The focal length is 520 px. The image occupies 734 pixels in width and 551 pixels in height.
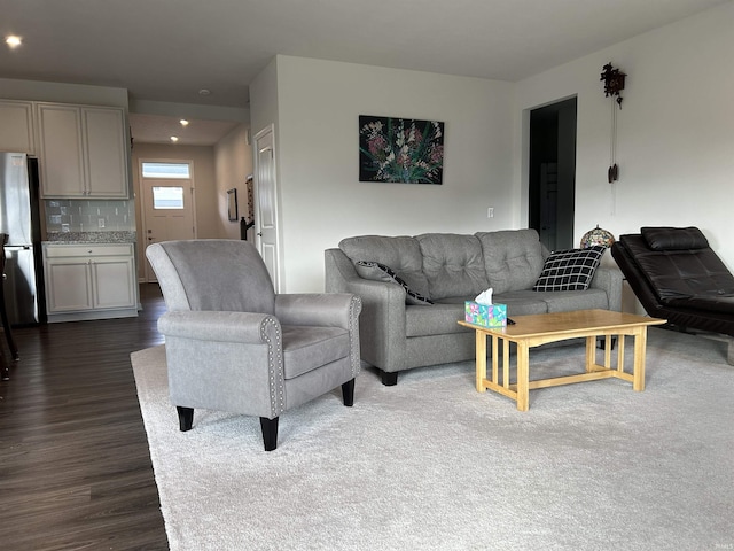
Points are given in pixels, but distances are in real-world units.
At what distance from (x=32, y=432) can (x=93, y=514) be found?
3.30 ft

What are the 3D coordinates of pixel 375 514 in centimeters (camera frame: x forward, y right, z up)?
(172, 3, -79)

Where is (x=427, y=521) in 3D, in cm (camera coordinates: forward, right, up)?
(168, 19, -79)

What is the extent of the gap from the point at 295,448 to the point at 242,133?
6.74 m

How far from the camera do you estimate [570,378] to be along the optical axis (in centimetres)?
296

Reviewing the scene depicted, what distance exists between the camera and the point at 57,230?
20.4 ft

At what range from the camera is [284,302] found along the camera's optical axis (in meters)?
2.86

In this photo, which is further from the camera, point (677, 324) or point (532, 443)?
point (677, 324)

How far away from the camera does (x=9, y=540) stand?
5.40 feet

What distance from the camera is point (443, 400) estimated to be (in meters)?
2.83

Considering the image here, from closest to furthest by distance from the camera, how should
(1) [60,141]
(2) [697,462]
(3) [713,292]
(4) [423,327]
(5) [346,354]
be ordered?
(2) [697,462]
(5) [346,354]
(4) [423,327]
(3) [713,292]
(1) [60,141]

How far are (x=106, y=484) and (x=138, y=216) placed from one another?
8.87 m

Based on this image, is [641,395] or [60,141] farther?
[60,141]

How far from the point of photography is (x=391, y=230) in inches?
229

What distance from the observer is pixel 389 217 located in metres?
5.79

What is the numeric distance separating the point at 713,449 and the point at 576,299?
1596 millimetres

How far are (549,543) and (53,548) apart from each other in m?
1.51

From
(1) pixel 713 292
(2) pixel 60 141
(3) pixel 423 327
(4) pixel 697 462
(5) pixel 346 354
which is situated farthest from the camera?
(2) pixel 60 141

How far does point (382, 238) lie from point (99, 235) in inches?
164

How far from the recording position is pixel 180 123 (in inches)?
320

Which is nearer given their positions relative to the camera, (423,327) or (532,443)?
(532,443)

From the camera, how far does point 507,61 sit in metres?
5.50

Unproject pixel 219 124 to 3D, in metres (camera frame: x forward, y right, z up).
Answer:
(8.30, -2.34, 2.39)
